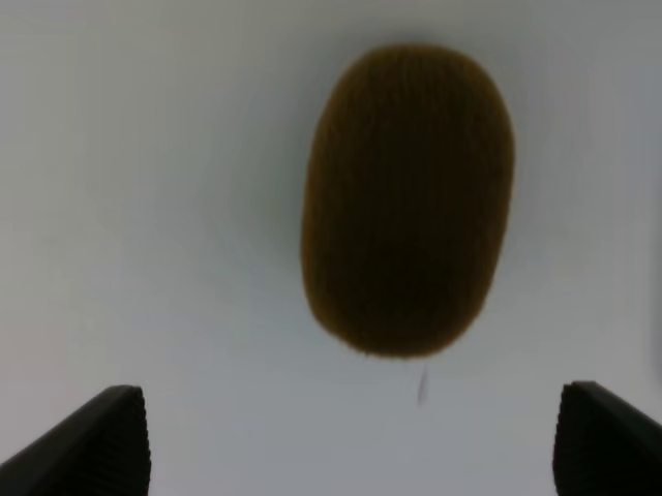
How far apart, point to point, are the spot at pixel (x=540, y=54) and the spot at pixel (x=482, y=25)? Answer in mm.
20 mm

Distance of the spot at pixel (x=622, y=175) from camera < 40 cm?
yes

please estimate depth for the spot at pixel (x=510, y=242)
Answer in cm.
20.6 cm

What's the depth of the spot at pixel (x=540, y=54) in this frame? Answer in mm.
192 mm

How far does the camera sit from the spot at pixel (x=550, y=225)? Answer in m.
0.205 m

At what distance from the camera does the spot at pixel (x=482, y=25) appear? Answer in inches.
7.5 in

